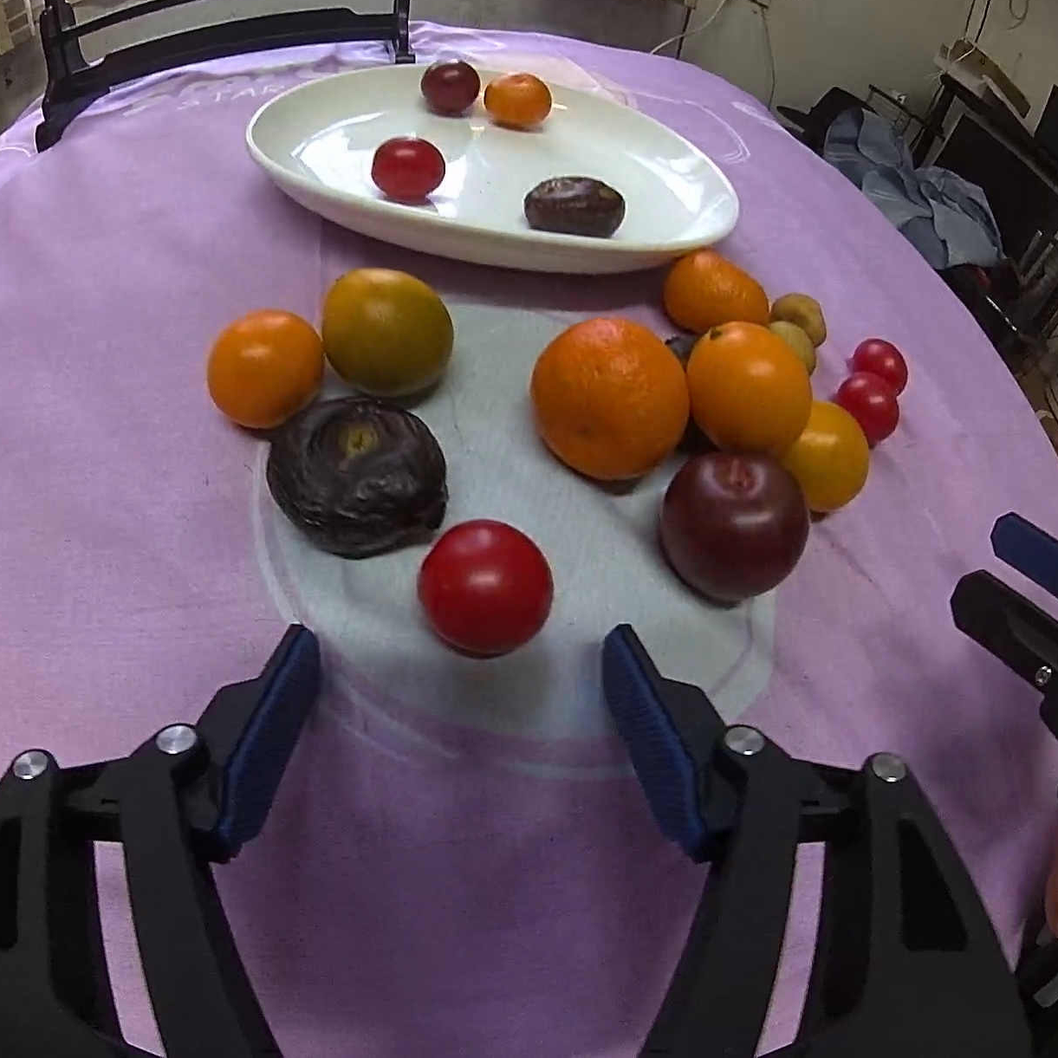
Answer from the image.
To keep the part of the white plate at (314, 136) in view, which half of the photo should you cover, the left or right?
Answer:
Right
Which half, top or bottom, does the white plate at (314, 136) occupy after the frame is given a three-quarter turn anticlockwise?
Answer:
Top
